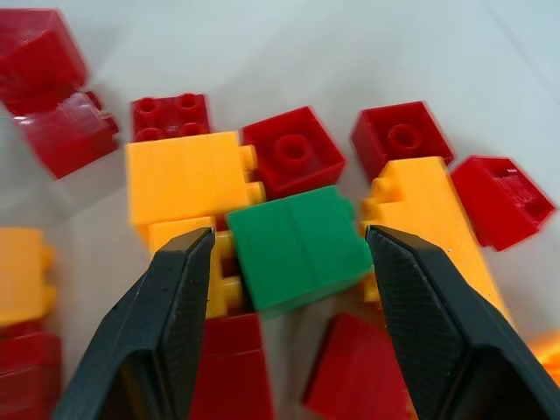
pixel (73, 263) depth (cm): 12.2
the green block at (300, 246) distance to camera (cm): 10.7
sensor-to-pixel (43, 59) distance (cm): 13.2
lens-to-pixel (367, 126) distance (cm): 13.8
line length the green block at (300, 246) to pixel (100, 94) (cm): 11.8
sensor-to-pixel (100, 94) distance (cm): 15.5
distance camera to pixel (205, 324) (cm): 9.3
